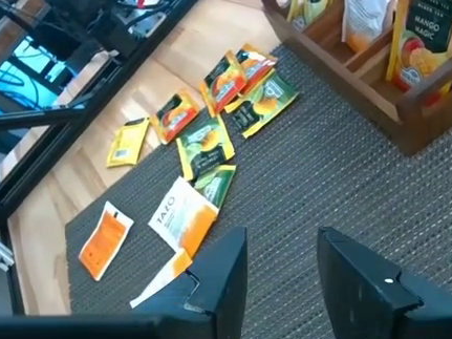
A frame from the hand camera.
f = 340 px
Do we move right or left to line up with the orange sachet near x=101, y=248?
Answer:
Pretty sure it's left.
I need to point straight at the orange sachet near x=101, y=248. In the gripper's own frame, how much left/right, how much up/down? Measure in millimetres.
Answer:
You'd move 201 millimetres to the left and 162 millimetres down.
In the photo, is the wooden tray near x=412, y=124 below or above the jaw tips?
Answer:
The wooden tray near x=412, y=124 appears above the jaw tips in the photo.
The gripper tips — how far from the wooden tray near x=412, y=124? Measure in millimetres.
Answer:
Around 187 millimetres, I'd say.
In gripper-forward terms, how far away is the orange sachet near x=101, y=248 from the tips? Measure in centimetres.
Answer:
The orange sachet near x=101, y=248: 26.9 centimetres.
